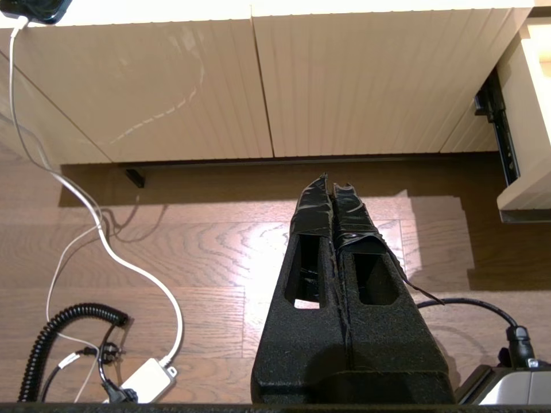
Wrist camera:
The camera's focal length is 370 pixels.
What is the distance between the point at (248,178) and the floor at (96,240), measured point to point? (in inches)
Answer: roughly 14.3 in
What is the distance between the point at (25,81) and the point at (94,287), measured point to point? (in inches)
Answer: roughly 17.7 in
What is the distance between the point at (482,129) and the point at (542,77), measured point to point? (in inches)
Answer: roughly 7.3 in
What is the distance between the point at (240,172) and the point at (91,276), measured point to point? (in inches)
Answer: roughly 15.5 in
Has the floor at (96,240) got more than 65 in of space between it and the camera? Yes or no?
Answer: no
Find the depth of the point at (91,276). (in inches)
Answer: roughly 32.1 in
